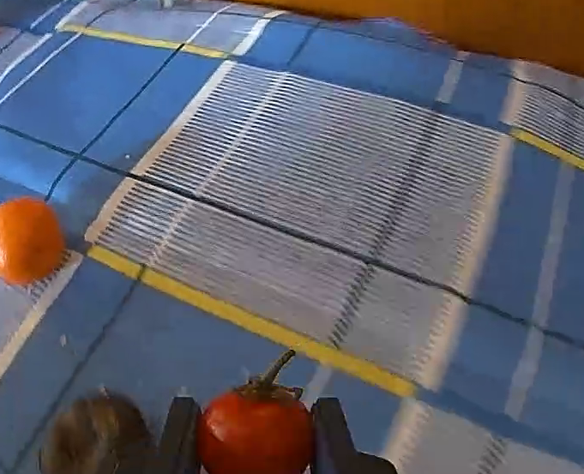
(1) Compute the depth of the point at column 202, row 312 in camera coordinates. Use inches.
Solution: 8.7
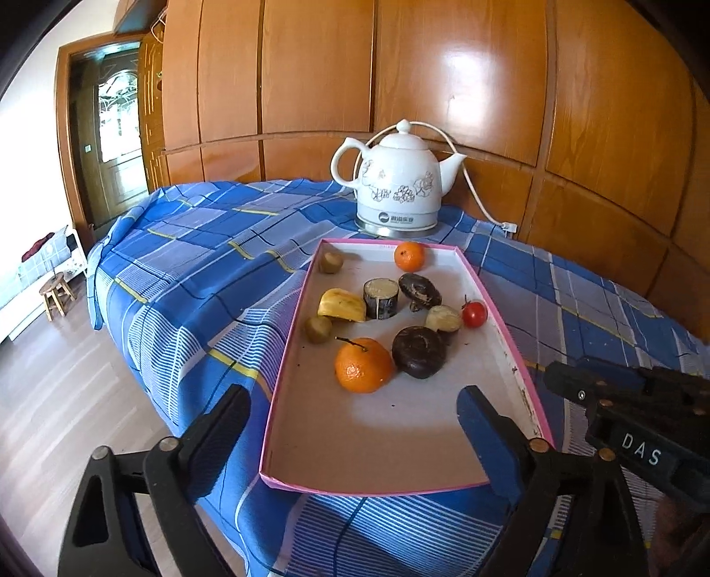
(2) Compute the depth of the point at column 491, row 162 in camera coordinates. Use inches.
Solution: 17.7
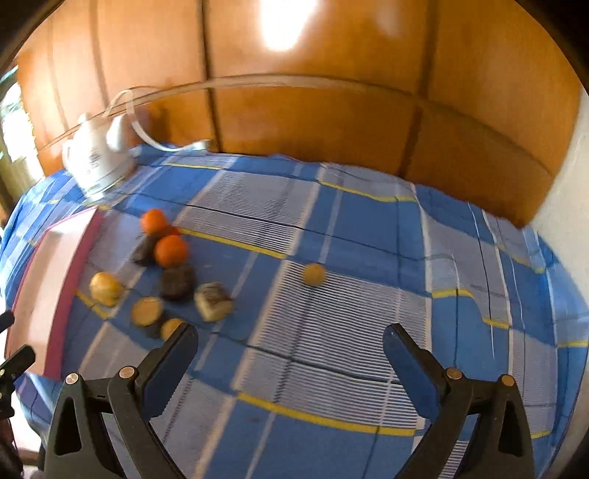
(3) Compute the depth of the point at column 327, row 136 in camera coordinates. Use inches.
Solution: 14.3
